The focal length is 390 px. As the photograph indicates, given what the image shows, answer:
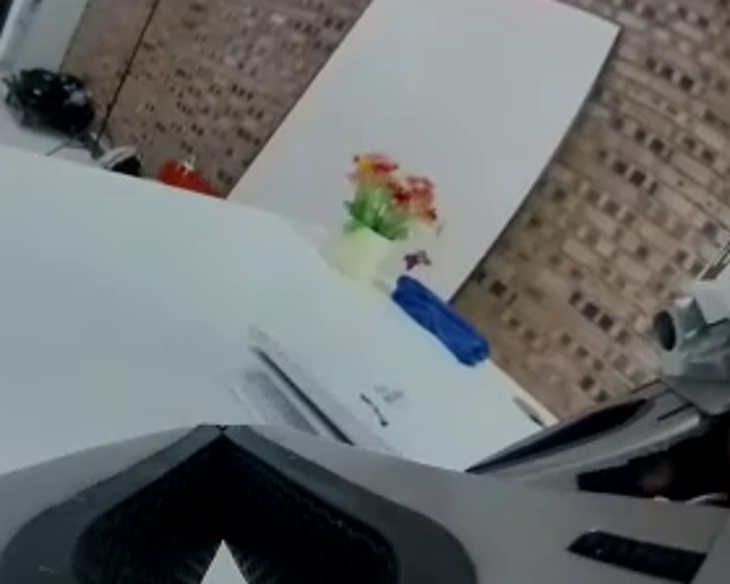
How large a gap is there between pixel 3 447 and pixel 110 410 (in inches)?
2.22

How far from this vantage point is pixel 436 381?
466 mm

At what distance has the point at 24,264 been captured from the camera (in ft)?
0.610

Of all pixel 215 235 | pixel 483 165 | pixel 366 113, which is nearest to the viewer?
pixel 215 235

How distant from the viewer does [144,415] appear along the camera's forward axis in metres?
0.176

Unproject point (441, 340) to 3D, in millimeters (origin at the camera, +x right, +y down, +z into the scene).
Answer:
(115, 72, 620)

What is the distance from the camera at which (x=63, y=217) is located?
251 mm

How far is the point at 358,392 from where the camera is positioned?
13.14 inches

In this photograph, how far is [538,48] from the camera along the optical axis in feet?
3.944

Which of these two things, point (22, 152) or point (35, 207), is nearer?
point (35, 207)

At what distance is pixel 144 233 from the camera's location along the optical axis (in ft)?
1.059

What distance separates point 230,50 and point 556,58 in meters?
1.592

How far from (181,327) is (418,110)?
49.49 inches

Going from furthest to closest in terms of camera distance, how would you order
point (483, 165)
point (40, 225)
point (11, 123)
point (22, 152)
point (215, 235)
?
point (11, 123), point (483, 165), point (215, 235), point (22, 152), point (40, 225)

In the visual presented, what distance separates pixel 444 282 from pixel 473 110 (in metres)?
0.558

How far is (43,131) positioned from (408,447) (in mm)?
3240

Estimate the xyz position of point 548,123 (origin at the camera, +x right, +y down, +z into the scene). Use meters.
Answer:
(0.584, -0.481, 1.174)

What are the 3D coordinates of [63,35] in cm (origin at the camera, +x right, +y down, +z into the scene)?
(-269.3, -247.0, 248.4)

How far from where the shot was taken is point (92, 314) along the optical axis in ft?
0.659

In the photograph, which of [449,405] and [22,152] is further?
[449,405]

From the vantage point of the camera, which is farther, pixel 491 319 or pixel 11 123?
pixel 11 123

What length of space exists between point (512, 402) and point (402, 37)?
1315 millimetres

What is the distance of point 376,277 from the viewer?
64.3cm
